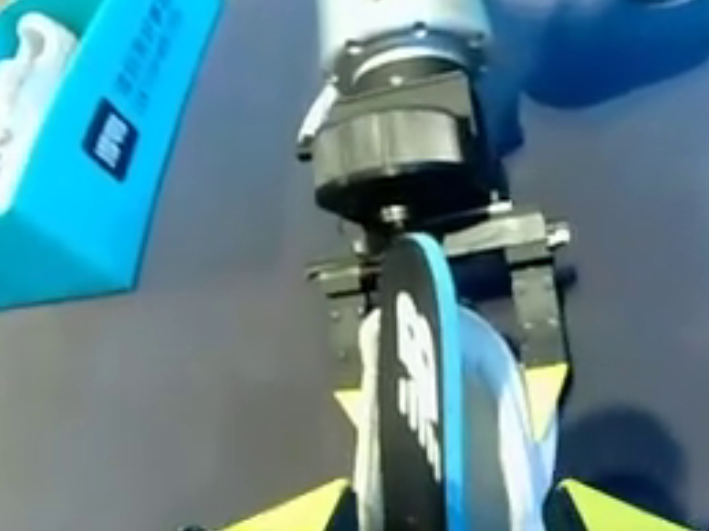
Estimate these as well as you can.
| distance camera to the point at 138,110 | 48.6 cm. |
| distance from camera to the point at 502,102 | 40.3 cm. |
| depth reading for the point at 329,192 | 23.5 cm. |
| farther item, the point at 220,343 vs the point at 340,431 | The point at 220,343. |
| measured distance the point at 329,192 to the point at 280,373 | 17.8 cm. |
